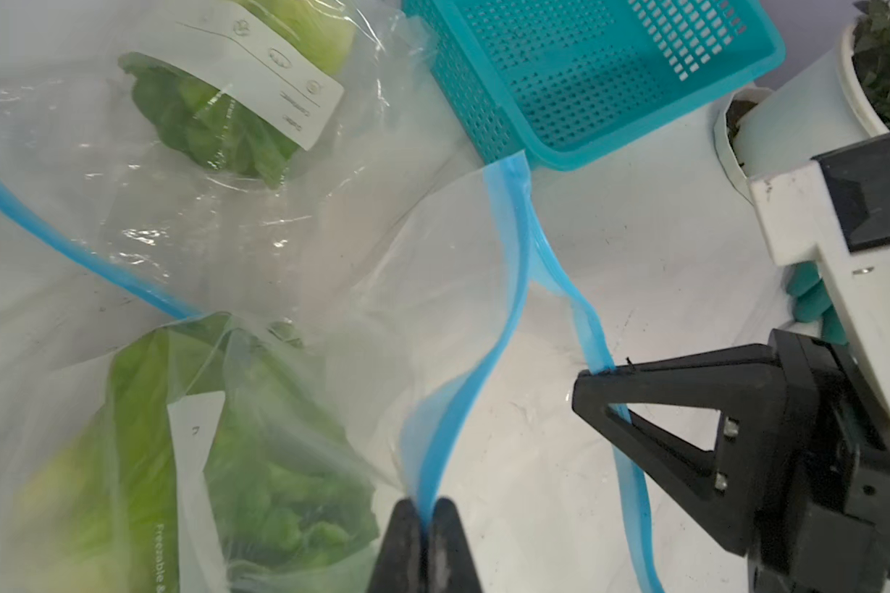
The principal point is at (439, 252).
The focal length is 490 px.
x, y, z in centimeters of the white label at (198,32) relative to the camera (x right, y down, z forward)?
-15.0, -13.1, 31.2

